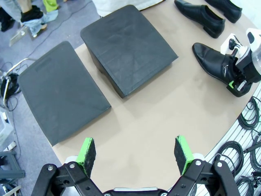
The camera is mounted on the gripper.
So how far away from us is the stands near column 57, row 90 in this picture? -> Approximately 388 millimeters.
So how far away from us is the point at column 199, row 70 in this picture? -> Approximately 494 millimeters.
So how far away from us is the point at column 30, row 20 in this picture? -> Approximately 1441 millimeters.
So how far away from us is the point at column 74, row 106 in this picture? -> Approximately 392 millimeters.
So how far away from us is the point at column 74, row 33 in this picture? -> Approximately 1620 millimeters.
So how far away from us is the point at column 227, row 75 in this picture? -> Approximately 410 millimeters.
